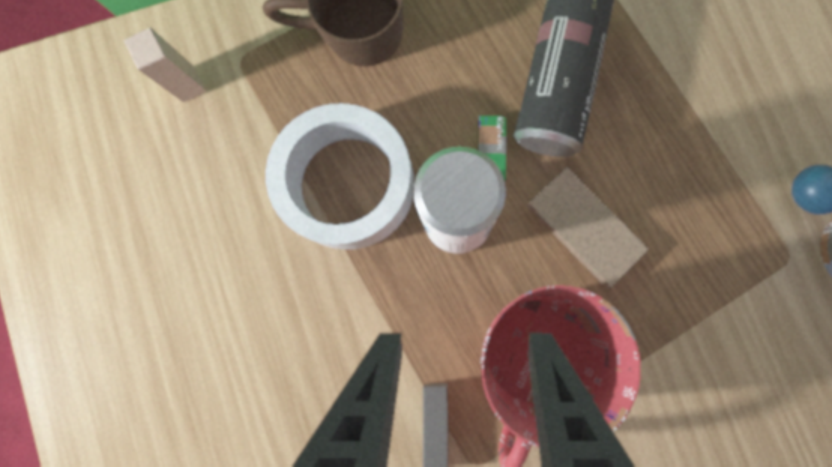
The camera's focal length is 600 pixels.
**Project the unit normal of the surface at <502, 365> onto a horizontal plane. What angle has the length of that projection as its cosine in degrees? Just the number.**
90

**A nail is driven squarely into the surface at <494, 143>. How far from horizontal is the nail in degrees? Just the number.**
90

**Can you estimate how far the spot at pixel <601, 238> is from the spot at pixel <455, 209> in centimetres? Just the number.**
16.5

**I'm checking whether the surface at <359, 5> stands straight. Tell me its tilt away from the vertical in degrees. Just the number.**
89

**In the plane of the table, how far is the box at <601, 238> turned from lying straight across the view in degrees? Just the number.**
47

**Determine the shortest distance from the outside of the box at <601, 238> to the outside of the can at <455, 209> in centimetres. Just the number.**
2.9

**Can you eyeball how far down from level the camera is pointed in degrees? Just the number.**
83

